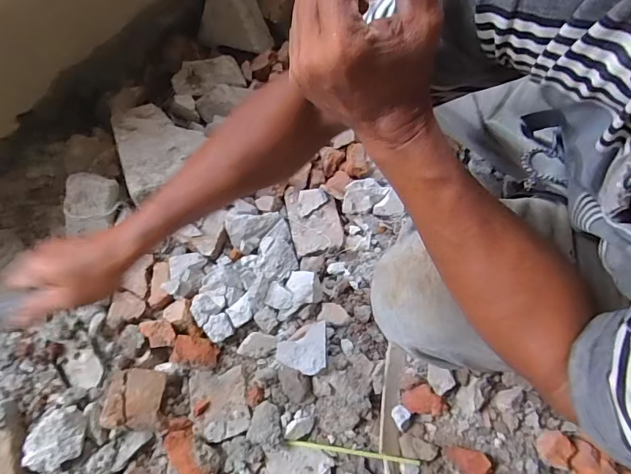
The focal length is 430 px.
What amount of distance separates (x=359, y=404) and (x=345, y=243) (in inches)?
10.28

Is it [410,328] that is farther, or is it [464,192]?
[410,328]

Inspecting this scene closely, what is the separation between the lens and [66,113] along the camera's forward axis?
848 mm

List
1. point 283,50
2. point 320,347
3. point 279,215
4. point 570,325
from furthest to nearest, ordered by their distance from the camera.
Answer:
point 283,50
point 279,215
point 320,347
point 570,325

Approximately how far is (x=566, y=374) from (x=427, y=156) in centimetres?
17.6

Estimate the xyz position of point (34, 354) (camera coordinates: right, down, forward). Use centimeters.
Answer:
(-42.9, 17.9, 65.7)

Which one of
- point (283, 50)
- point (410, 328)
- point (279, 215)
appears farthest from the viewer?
point (283, 50)

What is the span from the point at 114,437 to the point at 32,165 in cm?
52.5

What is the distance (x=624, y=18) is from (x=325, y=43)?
0.482ft

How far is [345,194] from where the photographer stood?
2.404 ft

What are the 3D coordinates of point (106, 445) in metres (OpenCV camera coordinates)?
(-0.304, 0.303, 0.632)

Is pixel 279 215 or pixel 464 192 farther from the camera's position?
pixel 279 215

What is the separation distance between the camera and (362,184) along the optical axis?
743 millimetres

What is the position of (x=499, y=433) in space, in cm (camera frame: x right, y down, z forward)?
(26.9, 28.7, 63.7)

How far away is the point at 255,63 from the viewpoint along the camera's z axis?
2.900ft

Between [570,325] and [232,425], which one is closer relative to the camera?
[570,325]

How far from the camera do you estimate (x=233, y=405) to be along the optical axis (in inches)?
26.30

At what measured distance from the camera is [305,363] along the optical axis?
2.077 ft

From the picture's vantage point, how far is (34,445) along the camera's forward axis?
600 millimetres

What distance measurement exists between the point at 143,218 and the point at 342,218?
0.414 meters

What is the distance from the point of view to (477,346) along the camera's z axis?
37.1cm

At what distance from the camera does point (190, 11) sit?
963 millimetres

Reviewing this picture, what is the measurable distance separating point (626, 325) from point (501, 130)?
33.7cm
